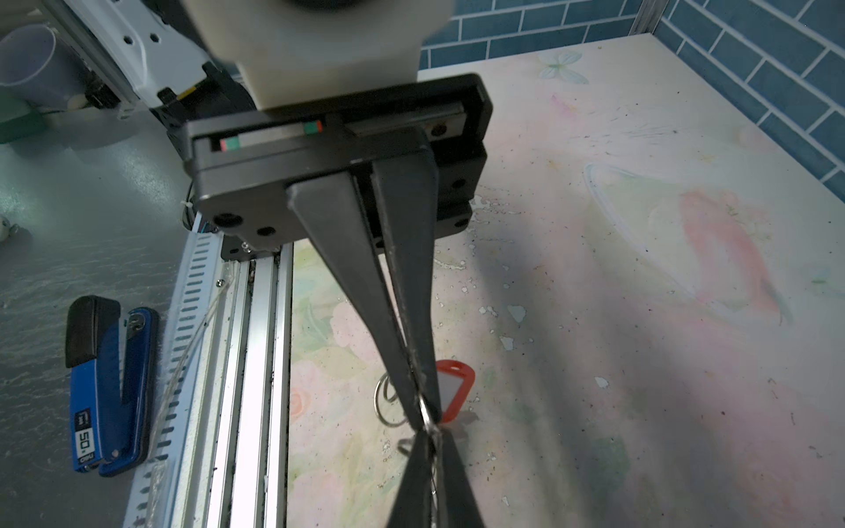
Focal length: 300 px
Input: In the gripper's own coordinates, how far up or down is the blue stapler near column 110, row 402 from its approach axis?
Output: The TCP, moving up or down in the gripper's own frame to center on the blue stapler near column 110, row 402, needs to go 0.130 m down.
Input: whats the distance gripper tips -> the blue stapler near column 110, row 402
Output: The distance from the fingertips to the blue stapler near column 110, row 402 is 0.344 m.
